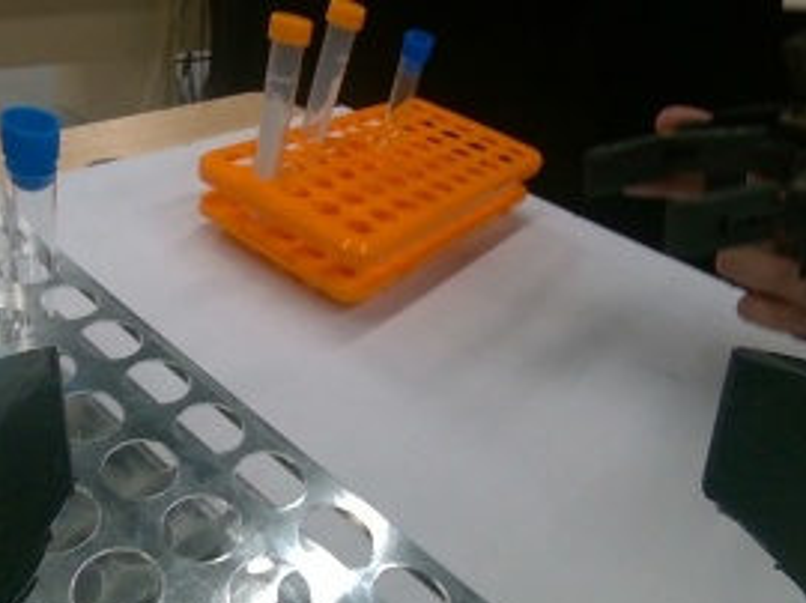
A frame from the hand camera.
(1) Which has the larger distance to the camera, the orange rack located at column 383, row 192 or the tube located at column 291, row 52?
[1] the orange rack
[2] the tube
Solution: [1] the orange rack
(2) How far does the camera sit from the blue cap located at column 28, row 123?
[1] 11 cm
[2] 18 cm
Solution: [2] 18 cm
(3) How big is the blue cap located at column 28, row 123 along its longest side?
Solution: 2 cm
